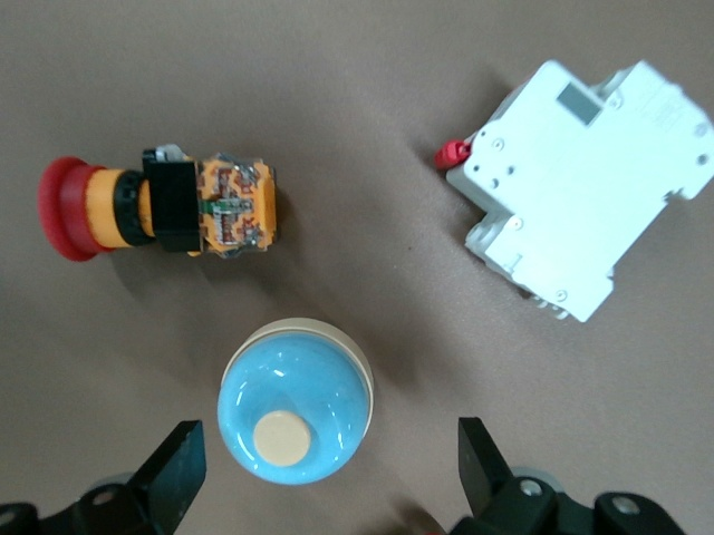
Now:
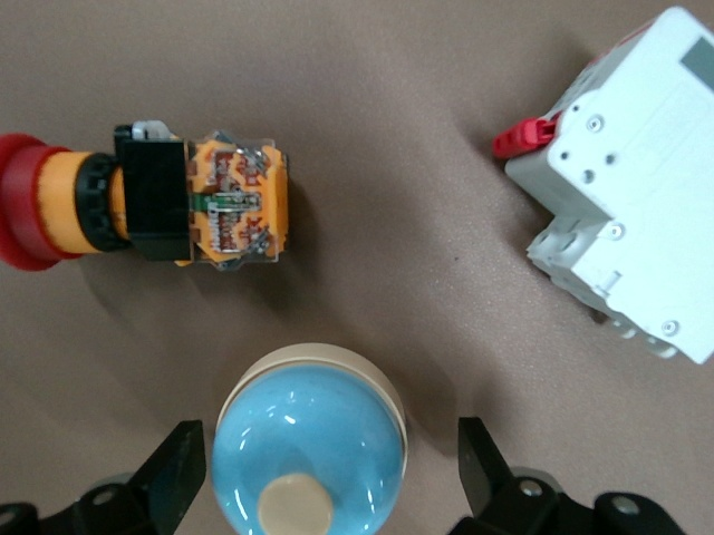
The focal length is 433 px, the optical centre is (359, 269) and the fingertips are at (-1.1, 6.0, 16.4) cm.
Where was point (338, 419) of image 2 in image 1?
[316, 372]
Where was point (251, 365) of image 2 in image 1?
[249, 335]
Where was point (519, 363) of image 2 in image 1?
[462, 332]
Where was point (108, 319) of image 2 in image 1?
[134, 300]
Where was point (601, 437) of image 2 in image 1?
[530, 390]
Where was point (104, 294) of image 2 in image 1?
[129, 281]
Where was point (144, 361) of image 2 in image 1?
[163, 334]
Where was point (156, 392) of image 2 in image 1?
[173, 359]
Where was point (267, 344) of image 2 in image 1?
[261, 319]
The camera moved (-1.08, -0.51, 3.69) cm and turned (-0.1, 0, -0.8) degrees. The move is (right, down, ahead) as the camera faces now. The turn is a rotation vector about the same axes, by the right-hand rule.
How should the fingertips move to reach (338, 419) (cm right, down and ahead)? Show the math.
In image 1: (316, 372)
Lens distortion: small
Corrected for the turn = (316, 372) rotated by (0.1, 0, 0.8) degrees = (315, 371)
Shift in y = 371 − 419 = -48 px
Pixels from centre = 371 − 269 = 102 px
Depth = (focal length × move down − pixels from centre × move ahead) ÷ shift = (433 × (-0.51) − 102 × 3.69) ÷ (-48) = (-220.83 − 376.38) ÷ (-48) = -597.21 ÷ (-48) = 12.4 cm
Right of the camera = (x − centre x) × depth ÷ focal length = (338 − 359) × 12.4 ÷ 433 = -0.6 cm
Down from the camera = (y − centre y) × depth ÷ focal length = (419 − 269) × 12.4 ÷ 433 = 4.3 cm
Offset = (right, down, depth) − fingertips = (-0.6, 4.3, 12.4) − (-1.1, 6.0, 16.4) = (0.5, -1.7, -4.0) cm
If I closed now, would that point be between the fingertips? no
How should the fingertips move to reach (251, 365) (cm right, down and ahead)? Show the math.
In image 1: (249, 335)
Lens distortion: small
Corrected for the turn = (249, 335) rotated by (0.1, 0, 0.8) degrees = (248, 333)
Shift in y = 333 − 365 = -32 px
Pixels from centre = 333 − 269 = 64 px
Depth = (focal length × move down − pixels from centre × move ahead) ÷ shift = (433 × (-0.51) − 64 × 3.69) ÷ (-32) = (-220.83 − 236.16) ÷ (-32) = -456.99 ÷ (-32) = 14.3 cm
Right of the camera = (x − centre x) × depth ÷ focal length = (251 − 359) × 14.3 ÷ 433 = -3.6 cm
Down from the camera = (y − centre y) × depth ÷ focal length = (365 − 269) × 14.3 ÷ 433 = 3.2 cm
Offset = (right, down, depth) − fingertips = (-3.6, 3.2, 14.3) − (-1.1, 6.0, 16.4) = (-2.5, -2.8, -2.1) cm
If I closed now, would that point be between the fingertips? no
